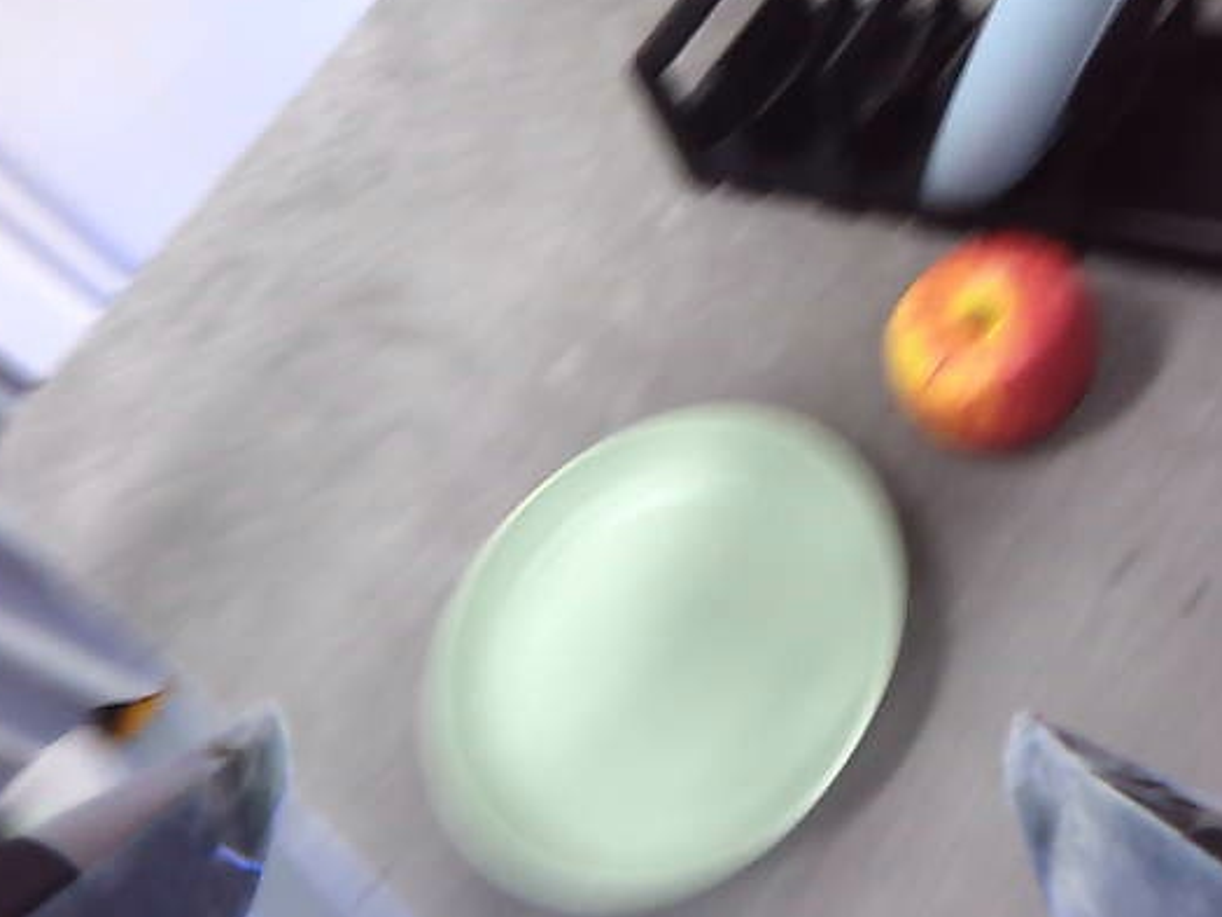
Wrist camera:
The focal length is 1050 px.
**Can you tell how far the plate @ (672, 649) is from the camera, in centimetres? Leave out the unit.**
43.1

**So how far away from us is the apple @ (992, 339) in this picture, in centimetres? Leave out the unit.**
36.4

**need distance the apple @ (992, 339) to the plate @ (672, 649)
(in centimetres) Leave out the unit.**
17.2

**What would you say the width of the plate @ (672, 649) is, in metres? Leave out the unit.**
0.230

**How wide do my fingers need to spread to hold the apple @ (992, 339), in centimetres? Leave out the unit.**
7.3

